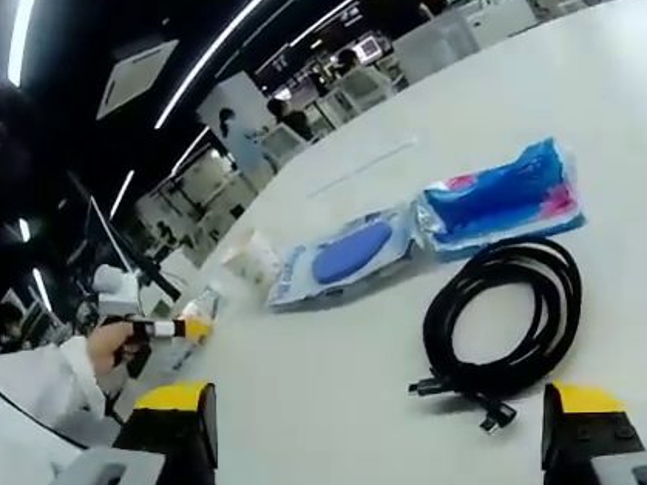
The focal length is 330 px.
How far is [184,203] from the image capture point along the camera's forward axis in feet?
17.636

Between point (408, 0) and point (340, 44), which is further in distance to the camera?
point (340, 44)

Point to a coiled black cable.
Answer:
(507, 314)

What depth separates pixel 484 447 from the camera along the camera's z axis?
4.93 inches

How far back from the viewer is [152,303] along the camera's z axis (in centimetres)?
211.5

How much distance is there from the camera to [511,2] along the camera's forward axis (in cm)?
226.7

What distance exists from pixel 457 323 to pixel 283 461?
167mm

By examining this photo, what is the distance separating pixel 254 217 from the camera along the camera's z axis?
0.967 m

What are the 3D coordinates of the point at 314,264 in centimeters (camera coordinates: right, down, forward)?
(-1.1, 2.6, 38.9)

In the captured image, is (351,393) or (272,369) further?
(272,369)

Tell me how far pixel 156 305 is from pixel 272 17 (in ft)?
16.967

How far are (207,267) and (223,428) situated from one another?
0.680 metres

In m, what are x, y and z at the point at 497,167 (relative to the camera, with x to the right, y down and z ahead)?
(0.170, -0.075, 0.283)

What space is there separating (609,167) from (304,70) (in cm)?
394.0

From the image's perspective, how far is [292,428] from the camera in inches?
9.01

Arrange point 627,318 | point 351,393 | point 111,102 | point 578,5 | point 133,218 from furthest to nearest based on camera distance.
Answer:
point 133,218
point 111,102
point 578,5
point 351,393
point 627,318

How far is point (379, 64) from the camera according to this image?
3045 millimetres

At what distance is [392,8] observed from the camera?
7.092ft
